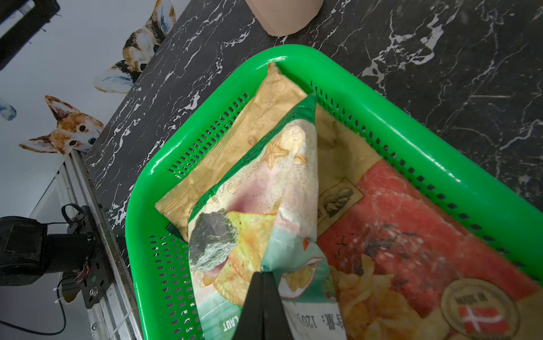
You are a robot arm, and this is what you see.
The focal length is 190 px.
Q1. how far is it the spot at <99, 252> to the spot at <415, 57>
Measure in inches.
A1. Approximately 22.7 inches.

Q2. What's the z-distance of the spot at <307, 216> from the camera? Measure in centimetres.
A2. Approximately 10.5 centimetres.

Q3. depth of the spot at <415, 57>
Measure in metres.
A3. Approximately 0.228 metres.

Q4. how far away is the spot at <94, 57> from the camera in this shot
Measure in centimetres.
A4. Approximately 47.7 centimetres.

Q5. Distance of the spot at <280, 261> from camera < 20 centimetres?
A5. Yes.

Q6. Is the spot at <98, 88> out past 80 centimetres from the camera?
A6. No.

